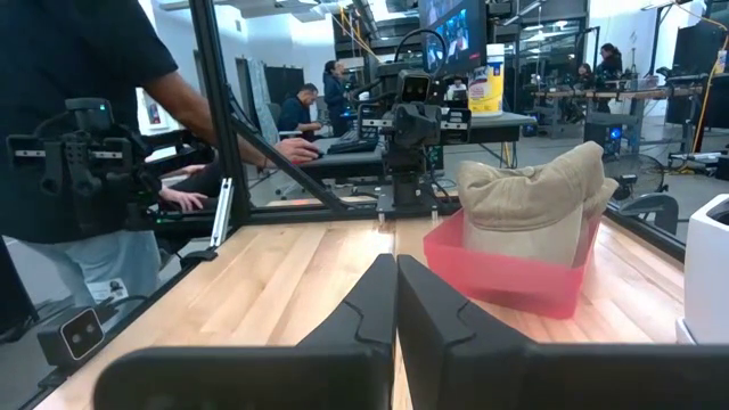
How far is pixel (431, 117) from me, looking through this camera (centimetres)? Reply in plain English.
About 56.2 cm.
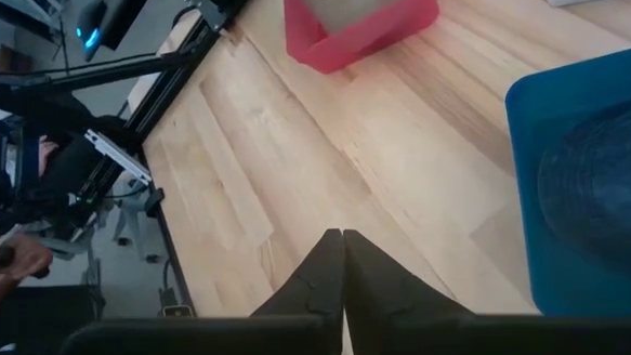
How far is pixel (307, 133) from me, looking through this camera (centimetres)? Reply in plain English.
About 49.2 cm.
